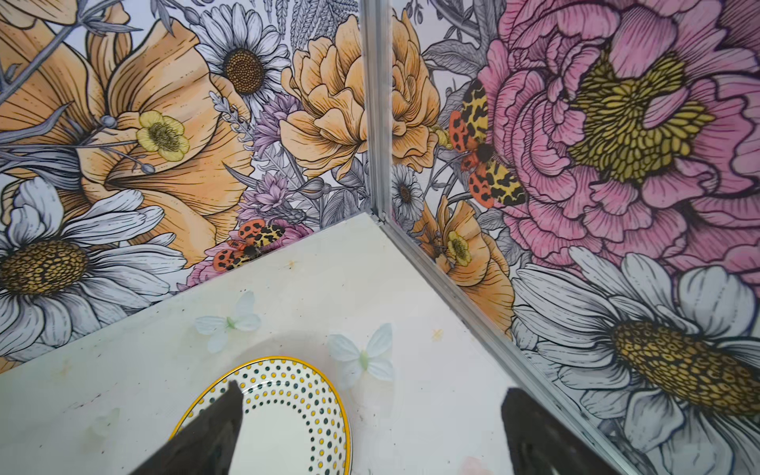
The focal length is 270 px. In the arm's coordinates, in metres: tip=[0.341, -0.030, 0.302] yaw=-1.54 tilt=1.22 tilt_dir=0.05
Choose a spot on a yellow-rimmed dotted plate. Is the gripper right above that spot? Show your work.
Yellow-rimmed dotted plate: at (294, 437)
Where the gripper would land: below the picture
Gap right in the picture ≈ -0.116 m
Gap up in the picture ≈ 0.037 m
Picture right, in the arm's axes = (cos(yaw), sin(yaw)) = (cos(-1.54), sin(-1.54)) = (0.031, -1.000)
Picture up, in the arm's axes = (-sin(yaw), cos(yaw)) = (1.000, 0.031)
Move = gap right × picture right + gap up × picture up = -0.116 × (0.031, -1.000) + 0.037 × (1.000, 0.031) = (0.033, 0.117) m
New position = tip + move = (0.341, -0.030) + (0.033, 0.117) = (0.374, 0.087) m
Distance to move = √(0.033² + 0.117²) = 0.122 m
Lined up (within 0.02 m)? 0.122 ≥ 0.02, so no
